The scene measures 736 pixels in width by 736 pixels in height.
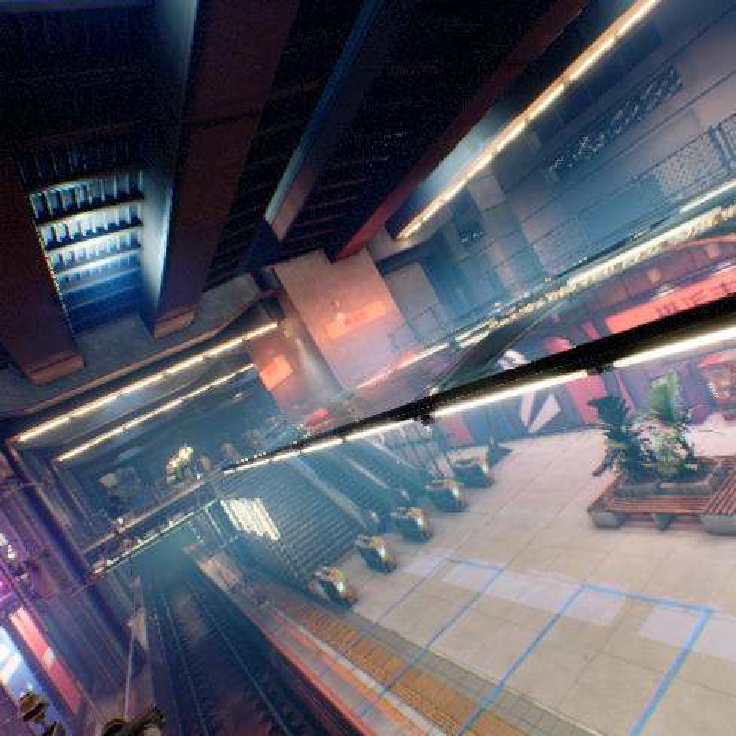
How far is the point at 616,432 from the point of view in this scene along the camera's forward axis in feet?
41.4

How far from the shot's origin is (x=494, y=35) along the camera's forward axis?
16.4m

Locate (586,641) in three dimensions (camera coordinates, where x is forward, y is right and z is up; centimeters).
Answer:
(946, 459, -575)

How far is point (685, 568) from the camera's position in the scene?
32.5ft

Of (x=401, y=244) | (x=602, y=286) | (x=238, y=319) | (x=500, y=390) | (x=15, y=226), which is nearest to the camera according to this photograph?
(x=500, y=390)

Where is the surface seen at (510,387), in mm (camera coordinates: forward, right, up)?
(3908, 1192, -171)

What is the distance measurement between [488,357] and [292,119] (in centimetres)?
1385

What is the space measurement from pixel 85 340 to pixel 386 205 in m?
16.2

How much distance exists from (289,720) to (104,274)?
57.0ft

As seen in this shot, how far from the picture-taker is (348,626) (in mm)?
15664

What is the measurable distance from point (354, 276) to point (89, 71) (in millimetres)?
21257

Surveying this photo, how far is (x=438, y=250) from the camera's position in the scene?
122 feet

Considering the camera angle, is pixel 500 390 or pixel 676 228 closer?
pixel 500 390

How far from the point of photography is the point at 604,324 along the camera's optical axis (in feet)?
58.8

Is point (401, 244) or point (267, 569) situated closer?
point (267, 569)

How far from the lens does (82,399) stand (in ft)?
82.0

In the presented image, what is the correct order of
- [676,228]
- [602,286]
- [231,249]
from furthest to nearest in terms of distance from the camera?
[231,249]
[602,286]
[676,228]

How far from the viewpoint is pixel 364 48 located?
54.1 feet

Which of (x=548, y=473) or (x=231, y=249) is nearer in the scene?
(x=548, y=473)

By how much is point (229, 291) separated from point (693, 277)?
22356 mm

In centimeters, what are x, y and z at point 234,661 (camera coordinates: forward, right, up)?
(2081, -585, -1298)

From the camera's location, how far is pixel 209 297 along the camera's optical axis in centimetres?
2748

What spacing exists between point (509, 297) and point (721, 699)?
30.1ft
